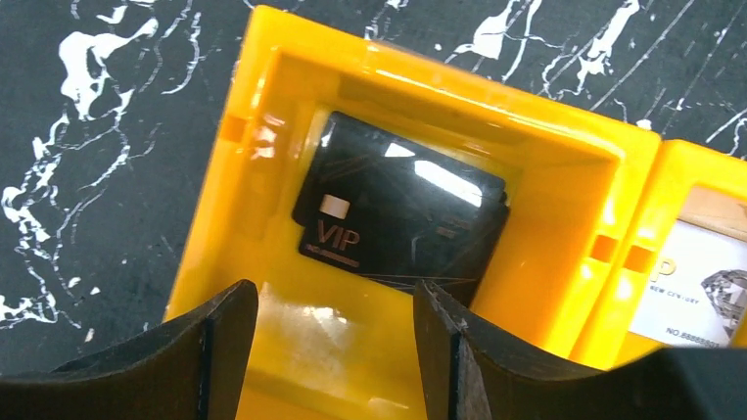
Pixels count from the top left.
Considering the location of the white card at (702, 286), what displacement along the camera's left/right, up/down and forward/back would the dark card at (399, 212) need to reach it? 13.7cm right; 3.4cm down; 0.5cm back
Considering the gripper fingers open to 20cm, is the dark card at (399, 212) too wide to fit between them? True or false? False
